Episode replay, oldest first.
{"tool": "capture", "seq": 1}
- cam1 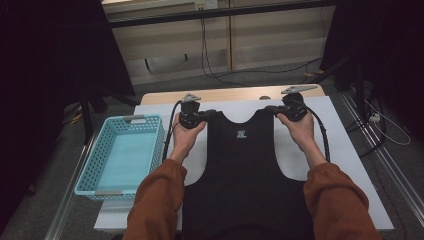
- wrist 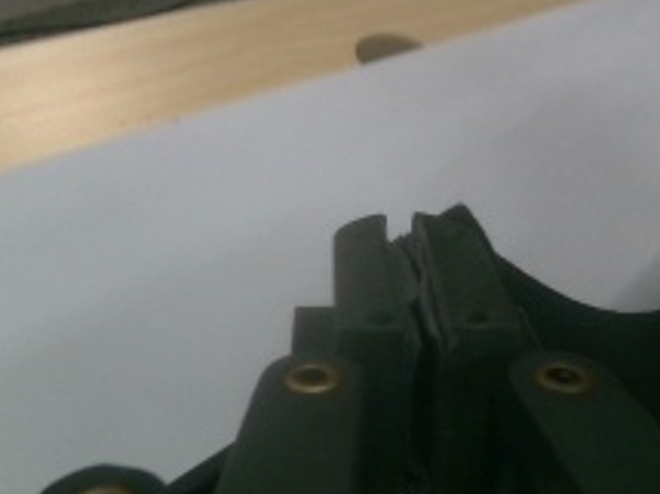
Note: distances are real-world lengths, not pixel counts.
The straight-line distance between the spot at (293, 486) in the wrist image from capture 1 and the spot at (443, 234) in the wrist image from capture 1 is 5.7 cm.
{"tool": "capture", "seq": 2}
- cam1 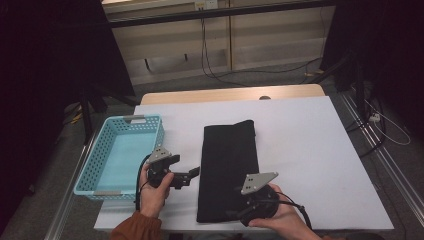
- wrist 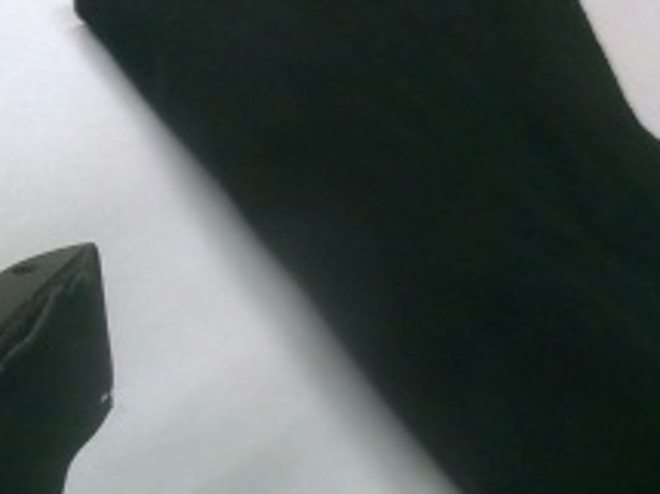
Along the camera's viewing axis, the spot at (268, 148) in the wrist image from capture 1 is 27.6 cm out.
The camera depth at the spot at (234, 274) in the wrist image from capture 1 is 23.0 cm.
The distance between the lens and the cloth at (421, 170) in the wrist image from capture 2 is 22.1 cm.
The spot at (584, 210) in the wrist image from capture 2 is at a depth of 22.8 cm.
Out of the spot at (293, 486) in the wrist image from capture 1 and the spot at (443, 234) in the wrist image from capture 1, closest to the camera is the spot at (293, 486) in the wrist image from capture 1.
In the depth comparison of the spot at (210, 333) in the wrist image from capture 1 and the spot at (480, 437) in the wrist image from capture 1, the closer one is the spot at (480, 437) in the wrist image from capture 1.
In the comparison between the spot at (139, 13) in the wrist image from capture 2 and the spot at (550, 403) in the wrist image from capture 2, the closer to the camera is the spot at (550, 403) in the wrist image from capture 2.
